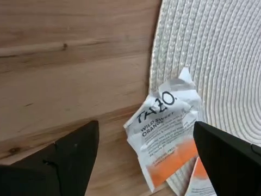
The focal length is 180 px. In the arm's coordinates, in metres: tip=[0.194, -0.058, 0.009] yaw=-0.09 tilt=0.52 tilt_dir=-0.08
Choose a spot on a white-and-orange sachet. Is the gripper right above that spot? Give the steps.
White-and-orange sachet: pixel (162, 133)
Where the gripper would land: (144, 126)
Offset right in the image: about 0.015 m
Offset up in the image: about -0.009 m
Image right, in the arm's axes = (cos(yaw), sin(yaw)) = (cos(-0.09), sin(-0.09)) = (0.996, -0.090)
Image up, in the arm's axes = (-sin(yaw), cos(yaw)) = (0.090, 0.996)
Move = offset right * image right + offset up * image up = 0.015 * (0.996, -0.090) + (-0.009) * (0.090, 0.996) = (0.014, -0.010) m
New position = tip + move = (0.194, -0.058) + (0.014, -0.010) = (0.208, -0.068) m
Length of the move = sqrt(0.014^2 + (-0.010)^2) = 0.017 m
Lined up (within 0.02 m)? 0.017 < 0.02, so yes
